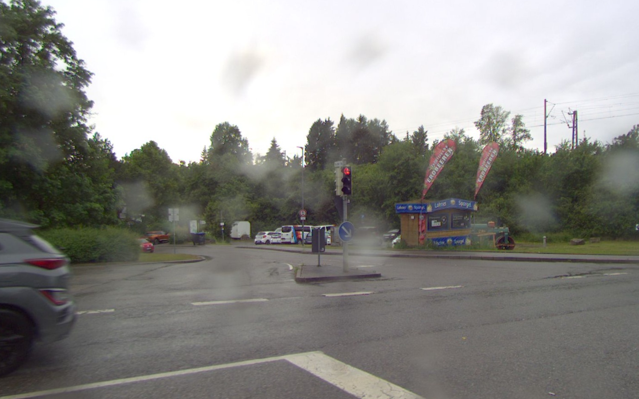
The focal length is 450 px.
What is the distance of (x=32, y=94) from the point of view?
19852mm

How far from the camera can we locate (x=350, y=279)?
11.2 meters

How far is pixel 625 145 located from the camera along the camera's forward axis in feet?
146

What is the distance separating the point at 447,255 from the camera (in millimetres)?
19681

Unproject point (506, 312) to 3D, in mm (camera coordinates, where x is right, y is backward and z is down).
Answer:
(3195, -7665, 1865)

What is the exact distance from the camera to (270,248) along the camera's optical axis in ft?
125

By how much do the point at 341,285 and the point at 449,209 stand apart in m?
18.7

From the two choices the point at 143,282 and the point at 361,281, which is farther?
the point at 361,281

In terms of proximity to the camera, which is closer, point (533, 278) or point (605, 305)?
point (605, 305)

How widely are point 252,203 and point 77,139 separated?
50786mm

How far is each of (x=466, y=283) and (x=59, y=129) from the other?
22.4 metres

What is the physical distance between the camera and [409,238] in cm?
2681

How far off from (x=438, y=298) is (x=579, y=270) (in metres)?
9.17

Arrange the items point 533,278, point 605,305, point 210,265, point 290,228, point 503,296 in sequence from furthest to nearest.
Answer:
point 290,228 > point 210,265 > point 533,278 > point 503,296 > point 605,305

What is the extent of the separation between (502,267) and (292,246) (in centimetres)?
2443

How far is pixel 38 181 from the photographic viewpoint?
21065 millimetres

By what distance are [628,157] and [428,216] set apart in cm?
3147

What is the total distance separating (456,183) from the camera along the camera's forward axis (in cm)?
5240

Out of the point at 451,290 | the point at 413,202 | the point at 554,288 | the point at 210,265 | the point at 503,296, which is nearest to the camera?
the point at 503,296

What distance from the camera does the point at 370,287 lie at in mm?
10221

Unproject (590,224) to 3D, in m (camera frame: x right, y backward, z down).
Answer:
(24.88, -41.84, 2.22)

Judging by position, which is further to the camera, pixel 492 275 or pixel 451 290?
pixel 492 275

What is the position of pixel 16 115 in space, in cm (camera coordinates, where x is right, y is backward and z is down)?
(-1328, -1990, -355)
